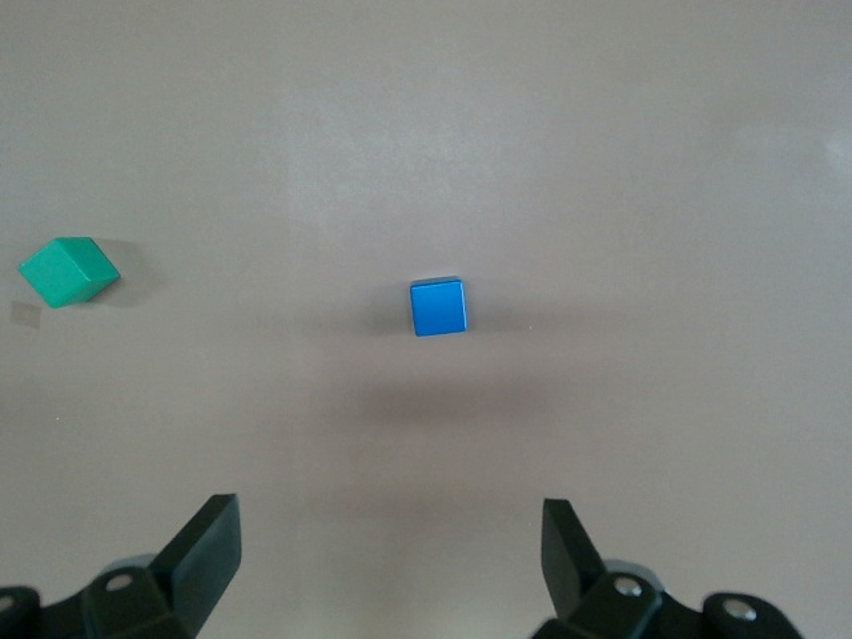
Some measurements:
Q1. Relative to where the hand is now, is the blue block at x=439, y=313 left or right?
A1. right

Q2. What vertical offset, in the gripper frame, lies between the blue block at x=439, y=313 and the gripper's approach axis? Answer in centimeters.
A2. up: 3 centimeters

Q3. How far does the TCP still need to travel forward to reach the level of the blue block at x=439, y=313? Answer in centimeters.
A3. 33 centimeters

